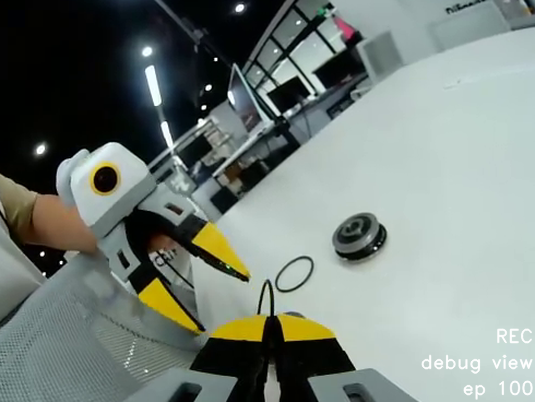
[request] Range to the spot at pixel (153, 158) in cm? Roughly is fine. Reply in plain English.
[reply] I'd say 473 cm.
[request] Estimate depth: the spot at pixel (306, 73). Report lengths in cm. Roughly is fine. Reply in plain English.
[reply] I'd say 356 cm.
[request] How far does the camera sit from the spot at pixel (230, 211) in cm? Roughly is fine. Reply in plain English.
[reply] Its depth is about 61 cm.
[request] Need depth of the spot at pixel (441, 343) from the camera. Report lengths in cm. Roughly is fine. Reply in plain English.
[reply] It's about 7 cm away.
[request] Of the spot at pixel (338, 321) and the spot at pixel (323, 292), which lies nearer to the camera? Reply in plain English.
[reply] the spot at pixel (338, 321)
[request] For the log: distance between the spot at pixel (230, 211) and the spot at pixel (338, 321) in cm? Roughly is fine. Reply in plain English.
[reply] The distance is about 50 cm.
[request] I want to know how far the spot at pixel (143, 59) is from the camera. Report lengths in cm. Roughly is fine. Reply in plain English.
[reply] It's 214 cm away.
